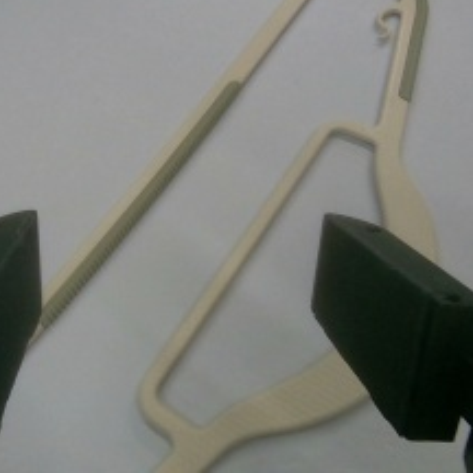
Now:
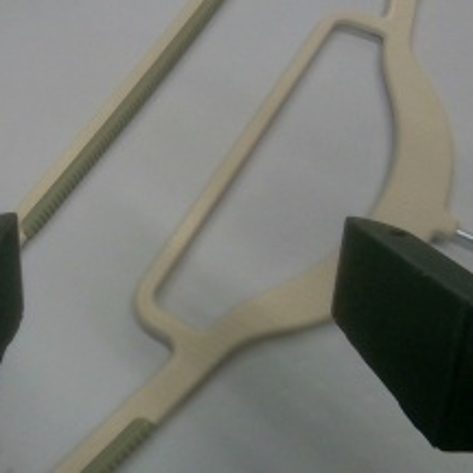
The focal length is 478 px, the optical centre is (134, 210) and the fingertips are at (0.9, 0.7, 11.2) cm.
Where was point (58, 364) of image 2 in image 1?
[66, 454]
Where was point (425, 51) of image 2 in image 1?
[414, 160]
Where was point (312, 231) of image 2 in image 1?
[304, 333]
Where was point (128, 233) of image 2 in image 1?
[135, 328]
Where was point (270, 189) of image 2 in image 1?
[267, 290]
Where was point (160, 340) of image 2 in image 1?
[162, 435]
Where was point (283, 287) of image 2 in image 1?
[276, 389]
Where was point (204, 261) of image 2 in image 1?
[203, 362]
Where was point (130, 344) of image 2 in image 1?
[133, 439]
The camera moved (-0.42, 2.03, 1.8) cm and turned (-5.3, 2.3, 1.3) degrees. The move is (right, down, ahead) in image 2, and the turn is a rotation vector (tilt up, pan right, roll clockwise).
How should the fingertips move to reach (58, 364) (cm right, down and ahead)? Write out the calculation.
Same point in image 1: (66, 454)
Lens distortion: small
Without the rotation = (66, 454) rotated by (5.3, -2.3, -1.3) degrees = (54, 404)
Disparity in y = 404 - 364 = 40 px
Pixels from centre = 404 - 210 = 194 px
Depth = (focal length × move down - pixels from centre × move ahead) / disparity = (478 × 2.03 - 194 × 1.8) / 40 = (970.34 - 349.2) / 40 = 621.14 / 40 = 15.5 cm
Right of the camera = (x - centre x) × depth / focal length = (58 - 134) × 15.5 / 478 = -2.5 cm
Down from the camera = (y - centre y) × depth / focal length = (364 - 210) × 15.5 / 478 = 5.0 cm
From the fingertips = (right, down, depth) - fingertips = (-2.5, 5.0, 15.5) - (0.9, 0.7, 11.2) = (-3.4, 4.3, 4.3) cm
Between the fingers? no
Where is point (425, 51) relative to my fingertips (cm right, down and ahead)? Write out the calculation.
Same point in image 1: (414, 160)
Lens distortion: small
Without the rotation = (414, 160) rotated by (5.3, -2.3, -1.3) degrees = (391, 110)
Disparity in y = 110 - 51 = 59 px
Pixels from centre = 110 - 210 = -100 px
Depth = (focal length × move down - pixels from centre × move ahead) / disparity = (478 × 2.03 - (-100) × 1.8) / 59 = (970.34 - (-180)) / 59 = 1150.34 / 59 = 19.5 cm
Right of the camera = (x - centre x) × depth / focal length = (425 - 134) × 19.5 / 478 = 11.9 cm
Down from the camera = (y - centre y) × depth / focal length = (51 - 210) × 19.5 / 478 = -6.5 cm
From the fingertips = (right, down, depth) - fingertips = (11.9, -6.5, 19.5) - (0.9, 0.7, 11.2) = (11.0, -7.2, 8.3) cm
Between the fingers? no
